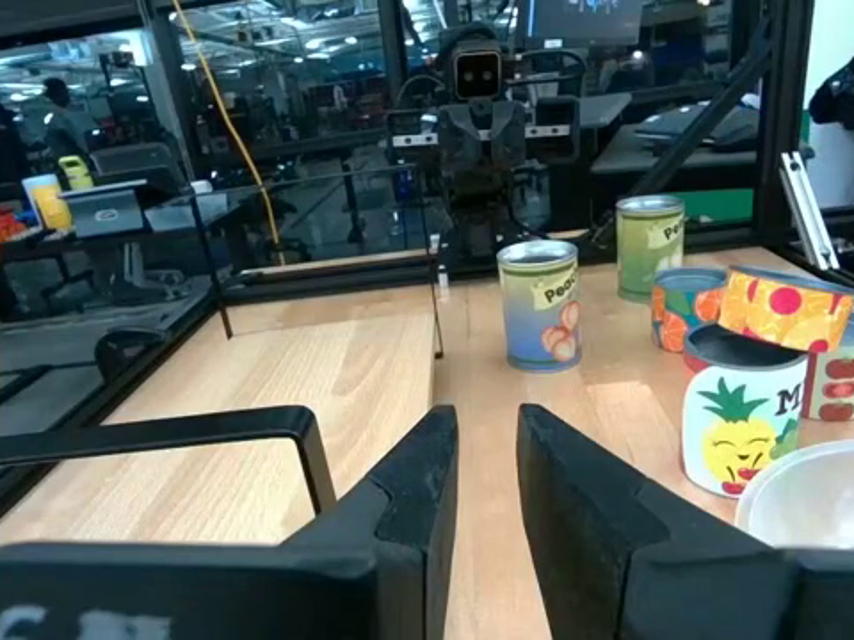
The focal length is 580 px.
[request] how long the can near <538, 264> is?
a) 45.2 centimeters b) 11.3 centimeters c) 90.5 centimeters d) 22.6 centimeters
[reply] b) 11.3 centimeters
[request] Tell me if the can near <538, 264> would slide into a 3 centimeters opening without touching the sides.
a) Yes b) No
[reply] b) No
